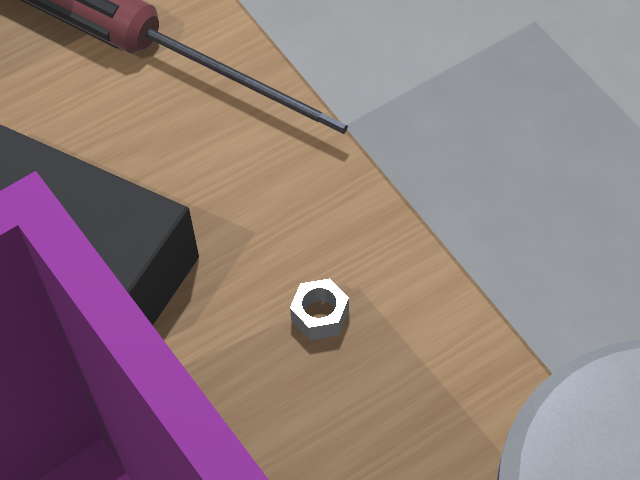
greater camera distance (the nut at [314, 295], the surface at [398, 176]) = the surface at [398, 176]
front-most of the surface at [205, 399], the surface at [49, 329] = the surface at [205, 399]
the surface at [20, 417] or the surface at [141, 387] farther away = the surface at [20, 417]
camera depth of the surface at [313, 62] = 151.7 cm
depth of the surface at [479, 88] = 149.0 cm
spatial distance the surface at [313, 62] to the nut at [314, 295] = 108.4 cm
